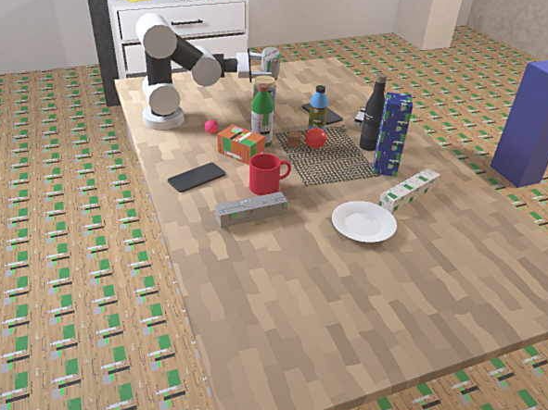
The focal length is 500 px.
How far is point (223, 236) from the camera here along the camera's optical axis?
118.4 centimetres

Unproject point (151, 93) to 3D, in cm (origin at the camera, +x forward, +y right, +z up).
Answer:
(149.2, -36.3, 33.3)

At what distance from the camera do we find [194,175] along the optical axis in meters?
1.37

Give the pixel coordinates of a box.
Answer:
(392, 133)

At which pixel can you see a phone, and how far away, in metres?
(196, 177), 1.360 metres

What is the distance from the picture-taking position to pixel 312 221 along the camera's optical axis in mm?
1243

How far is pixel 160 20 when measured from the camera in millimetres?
1419

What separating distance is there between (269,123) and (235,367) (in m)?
0.79

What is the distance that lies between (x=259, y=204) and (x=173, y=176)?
280mm

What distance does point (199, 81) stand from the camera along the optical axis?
1595mm

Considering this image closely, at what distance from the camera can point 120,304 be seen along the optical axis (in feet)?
6.28

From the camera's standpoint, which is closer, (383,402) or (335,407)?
(335,407)

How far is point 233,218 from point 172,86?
0.54m

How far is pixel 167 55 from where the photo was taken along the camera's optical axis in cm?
144.4

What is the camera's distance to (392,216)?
1.25 meters

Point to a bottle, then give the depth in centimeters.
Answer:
(262, 114), 144.6 centimeters

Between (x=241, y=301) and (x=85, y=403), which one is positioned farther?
(x=85, y=403)

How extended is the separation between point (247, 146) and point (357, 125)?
43.9 centimetres

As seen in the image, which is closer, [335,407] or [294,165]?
[335,407]

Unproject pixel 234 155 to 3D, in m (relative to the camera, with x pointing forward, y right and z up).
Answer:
(1.447, -0.115, 0.144)
